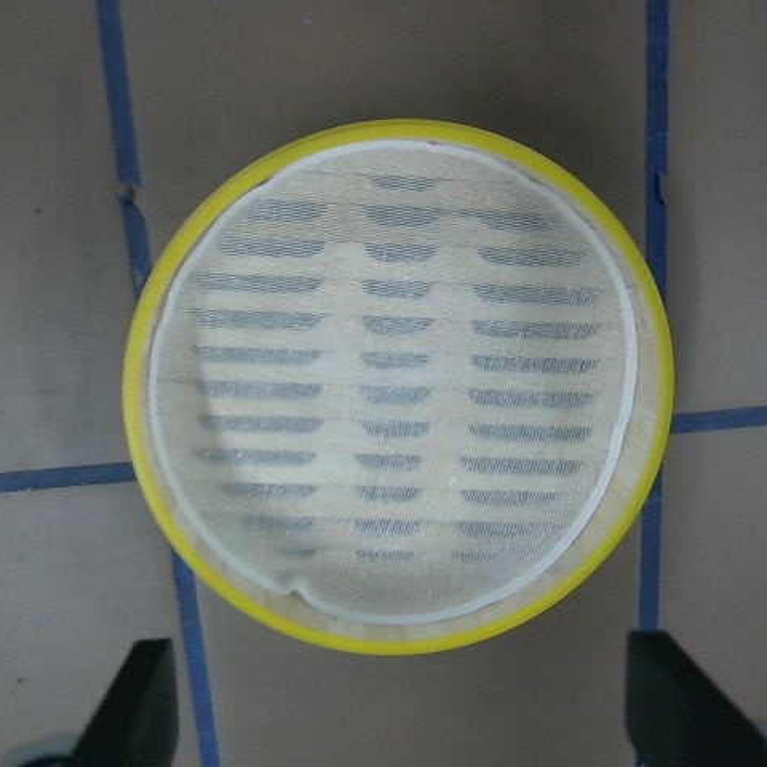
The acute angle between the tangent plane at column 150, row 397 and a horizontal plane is 58 degrees.
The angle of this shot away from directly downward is 14 degrees.
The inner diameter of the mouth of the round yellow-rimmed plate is 0.21m.
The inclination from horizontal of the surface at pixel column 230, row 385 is 3 degrees.
